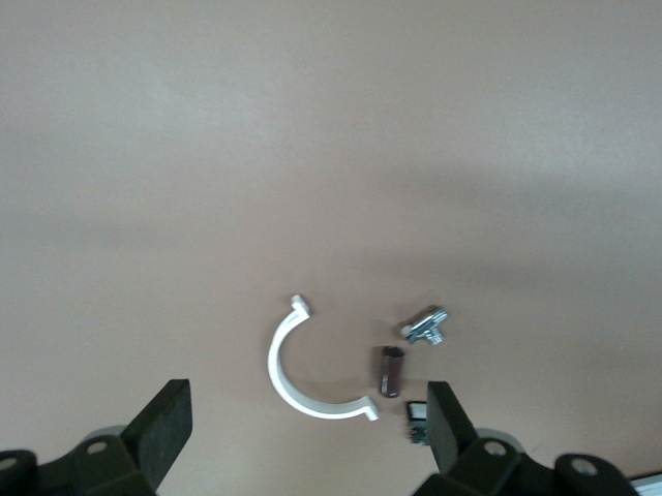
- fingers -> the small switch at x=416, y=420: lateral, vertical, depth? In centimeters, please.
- 11.8 cm right / 19.2 cm down / 35.0 cm forward
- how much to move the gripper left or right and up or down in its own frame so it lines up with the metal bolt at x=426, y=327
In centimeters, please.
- 12.7 cm right / 6.2 cm down
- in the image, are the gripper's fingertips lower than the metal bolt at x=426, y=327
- yes
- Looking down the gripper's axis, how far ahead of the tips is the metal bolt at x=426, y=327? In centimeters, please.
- 33.9 cm
